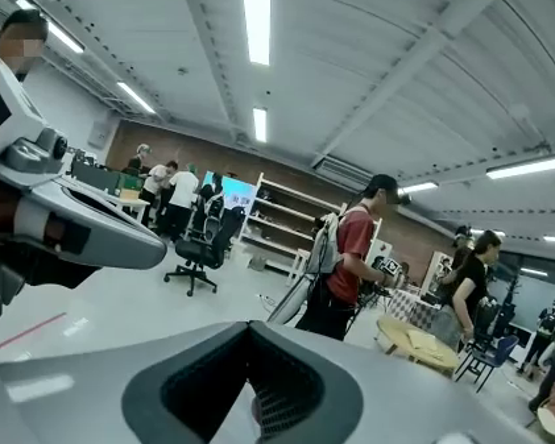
How far into the scene is the spot at x=106, y=261, counting from the camera? (in metres) 0.10
Which is further into the scene, the spot at x=195, y=294 or the spot at x=430, y=148? spot at x=430, y=148
1 meter: is the spot at x=299, y=79 farther than that from the camera? yes
What's the distance from my viewpoint to the spot at x=309, y=79? (in metres) 2.15
Tell me how far into the scene the spot at x=178, y=57 sits, measured from the camera. (in metres) 2.09
how far away is the spot at x=427, y=148 from the camera in this shot
(in metres) 2.53
The spot at x=309, y=79 is how far from the spot at x=106, y=261? (in metres) 2.76
For the log: distance between the spot at x=195, y=294 and the spot at x=178, y=57? (in metres) 3.20
